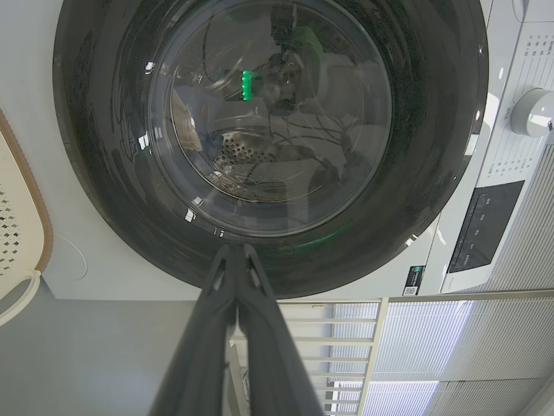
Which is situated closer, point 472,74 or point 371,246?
point 472,74

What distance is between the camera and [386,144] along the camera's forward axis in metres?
0.343

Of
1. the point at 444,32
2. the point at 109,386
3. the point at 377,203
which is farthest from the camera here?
the point at 109,386

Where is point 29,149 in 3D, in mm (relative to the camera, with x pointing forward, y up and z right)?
(338, 79, -339)

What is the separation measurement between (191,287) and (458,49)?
0.464m

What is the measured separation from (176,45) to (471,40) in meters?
0.294

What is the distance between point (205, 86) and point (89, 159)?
16.5 centimetres

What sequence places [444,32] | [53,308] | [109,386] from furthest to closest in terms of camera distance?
[109,386], [53,308], [444,32]

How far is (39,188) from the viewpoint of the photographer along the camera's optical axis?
1.212ft

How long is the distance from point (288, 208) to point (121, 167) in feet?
0.737

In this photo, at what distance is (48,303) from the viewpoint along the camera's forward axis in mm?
505

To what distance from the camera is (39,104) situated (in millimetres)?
310

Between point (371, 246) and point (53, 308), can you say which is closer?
point (371, 246)

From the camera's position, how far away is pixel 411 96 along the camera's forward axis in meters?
0.309

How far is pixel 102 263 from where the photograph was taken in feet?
1.452

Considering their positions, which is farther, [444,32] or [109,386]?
[109,386]

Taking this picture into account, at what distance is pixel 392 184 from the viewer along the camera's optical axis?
349 mm

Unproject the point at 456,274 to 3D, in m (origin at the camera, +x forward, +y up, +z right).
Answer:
(0.456, -0.102, 0.271)

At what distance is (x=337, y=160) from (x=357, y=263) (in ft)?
0.451

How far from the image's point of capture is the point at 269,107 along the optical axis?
346mm

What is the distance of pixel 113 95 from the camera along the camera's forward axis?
285 millimetres

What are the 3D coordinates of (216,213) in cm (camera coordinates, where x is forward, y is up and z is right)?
(39.3, -0.8, -8.7)

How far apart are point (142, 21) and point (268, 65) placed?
0.470 feet
